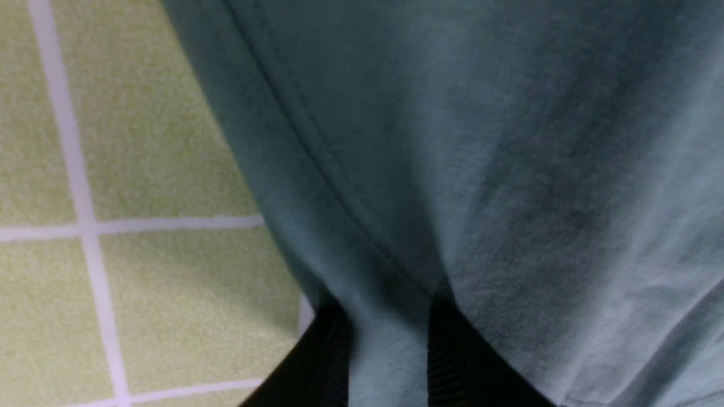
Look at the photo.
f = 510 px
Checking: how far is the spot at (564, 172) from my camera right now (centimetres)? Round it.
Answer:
12
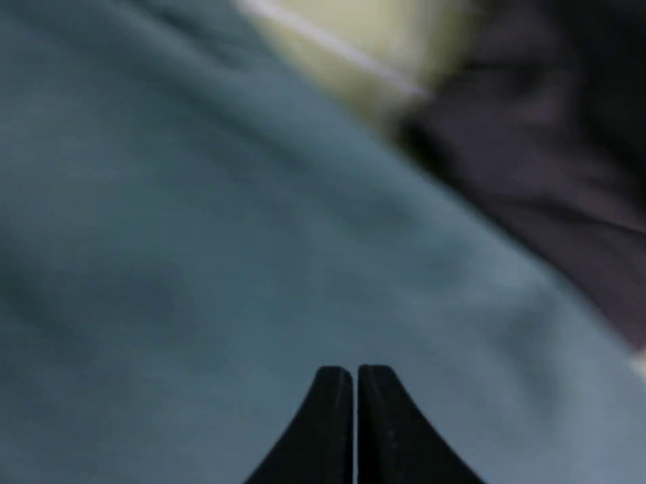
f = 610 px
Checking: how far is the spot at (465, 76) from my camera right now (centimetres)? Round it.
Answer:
22
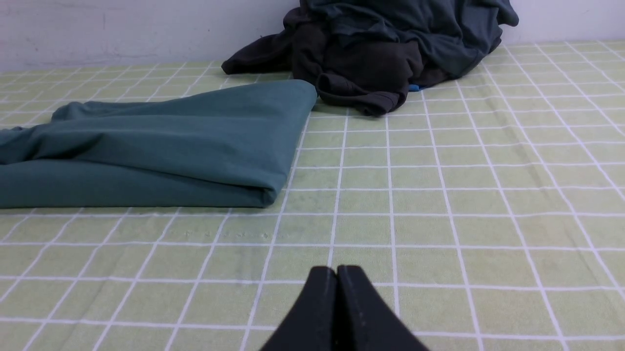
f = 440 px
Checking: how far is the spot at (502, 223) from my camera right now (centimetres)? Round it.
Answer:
37
